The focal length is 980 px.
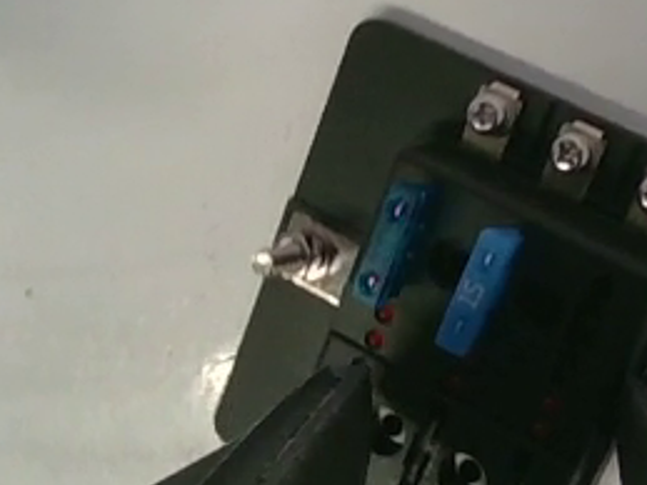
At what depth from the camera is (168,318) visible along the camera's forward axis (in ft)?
0.68

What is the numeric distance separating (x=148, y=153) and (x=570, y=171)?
8.9 cm

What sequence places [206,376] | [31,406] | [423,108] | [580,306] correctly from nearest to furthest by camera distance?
[580,306] → [423,108] → [206,376] → [31,406]

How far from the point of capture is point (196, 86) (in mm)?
196

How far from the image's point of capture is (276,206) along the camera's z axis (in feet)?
0.62

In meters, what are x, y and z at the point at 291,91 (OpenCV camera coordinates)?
(-0.005, -0.028, 0.186)

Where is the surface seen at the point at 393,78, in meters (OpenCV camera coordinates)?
(0.012, -0.028, 0.170)

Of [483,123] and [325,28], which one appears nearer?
[483,123]

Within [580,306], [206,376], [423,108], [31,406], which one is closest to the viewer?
[580,306]

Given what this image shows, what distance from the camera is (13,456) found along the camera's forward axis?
0.23 meters

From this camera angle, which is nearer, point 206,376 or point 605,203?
point 605,203

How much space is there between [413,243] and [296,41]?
0.05m

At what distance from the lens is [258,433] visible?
0.12m

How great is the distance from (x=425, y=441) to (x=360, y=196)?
0.144ft

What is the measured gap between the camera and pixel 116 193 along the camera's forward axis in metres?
0.21

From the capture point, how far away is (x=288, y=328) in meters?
0.18

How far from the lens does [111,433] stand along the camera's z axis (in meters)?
0.22

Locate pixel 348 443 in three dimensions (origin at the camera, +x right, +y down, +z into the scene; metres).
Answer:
(0.004, 0.027, 0.134)

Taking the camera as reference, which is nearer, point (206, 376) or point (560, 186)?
point (560, 186)

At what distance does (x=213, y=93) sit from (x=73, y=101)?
1.35 inches

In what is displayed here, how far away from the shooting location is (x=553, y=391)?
5.93 inches

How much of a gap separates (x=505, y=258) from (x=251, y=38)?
2.77 inches

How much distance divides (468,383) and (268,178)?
0.06m
